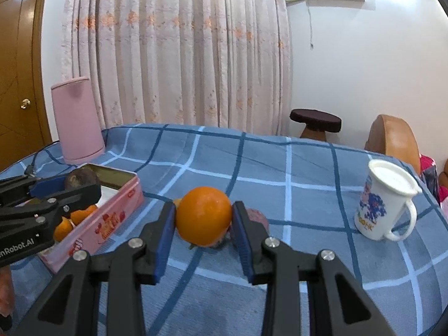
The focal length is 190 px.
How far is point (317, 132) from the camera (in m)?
1.764
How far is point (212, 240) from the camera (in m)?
0.109
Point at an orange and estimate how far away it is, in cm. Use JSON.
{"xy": [203, 216], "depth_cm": 10.6}
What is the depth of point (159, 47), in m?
1.132
